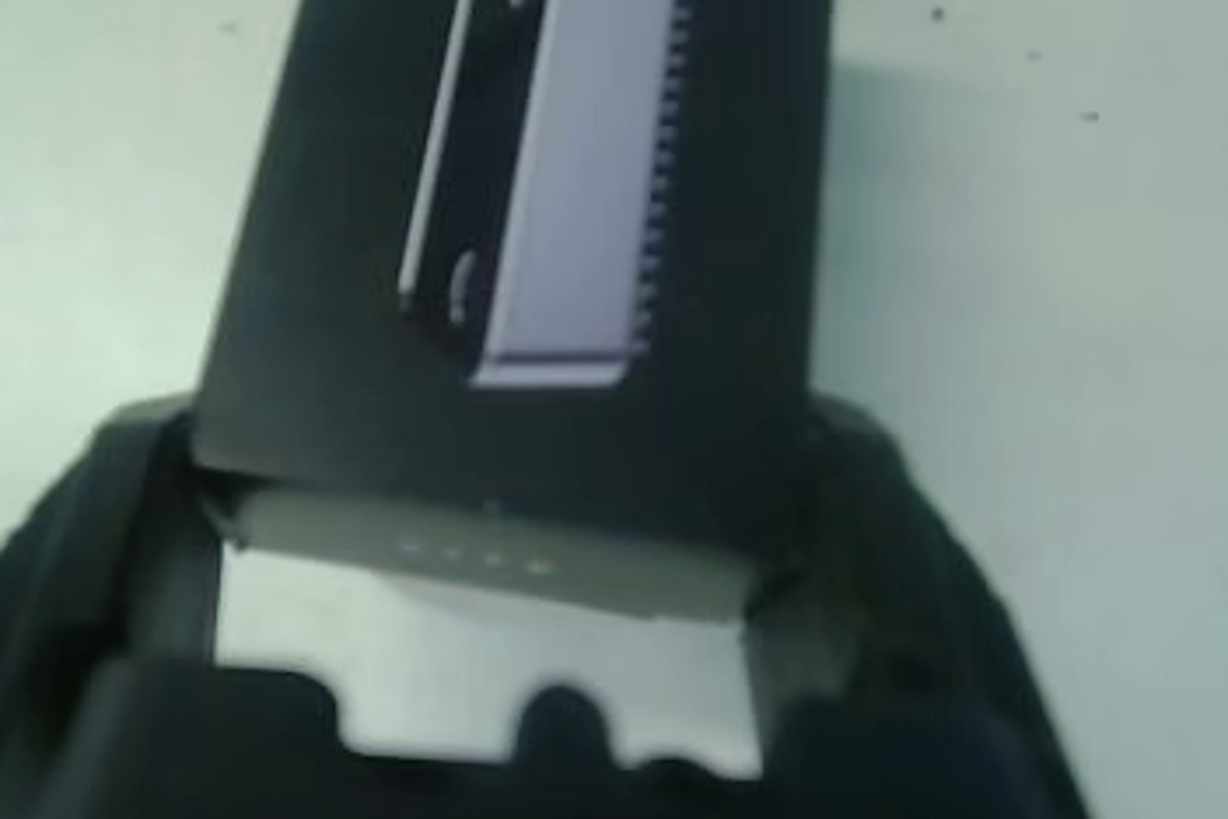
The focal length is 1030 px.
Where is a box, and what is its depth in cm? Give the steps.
Location: (512, 358)
Edge pixels: (285, 74), (818, 148)
Span in pixels = √((818 − 285)² + (148 − 74)²) = 538 px
True span ≈ 5.4 cm
Depth = focal length × true span / span in pixels = 1030 × 5.4 / 538 = 10.3 cm
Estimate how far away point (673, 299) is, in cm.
9.7
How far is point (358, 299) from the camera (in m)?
0.098
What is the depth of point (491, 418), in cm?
9.5
